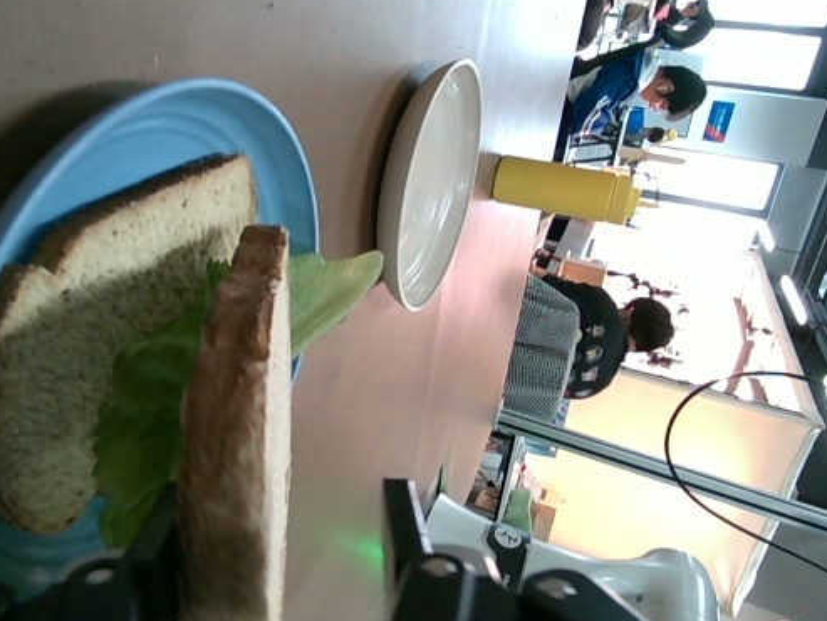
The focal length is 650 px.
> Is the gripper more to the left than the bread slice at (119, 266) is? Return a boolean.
false
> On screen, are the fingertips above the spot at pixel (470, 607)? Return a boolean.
true
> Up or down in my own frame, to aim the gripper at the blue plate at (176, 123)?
up
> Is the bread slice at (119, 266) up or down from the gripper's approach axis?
up
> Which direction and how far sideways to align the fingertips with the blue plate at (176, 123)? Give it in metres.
left: 0.047 m
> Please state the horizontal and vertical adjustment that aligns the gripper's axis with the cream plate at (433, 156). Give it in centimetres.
right: 9.4 cm, up: 12.2 cm
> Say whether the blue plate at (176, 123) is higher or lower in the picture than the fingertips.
higher
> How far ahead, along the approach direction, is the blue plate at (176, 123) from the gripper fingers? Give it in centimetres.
about 8.3 cm
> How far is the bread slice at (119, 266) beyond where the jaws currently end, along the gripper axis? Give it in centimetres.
about 5.6 cm
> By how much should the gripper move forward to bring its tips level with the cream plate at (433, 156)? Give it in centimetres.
about 39.3 cm
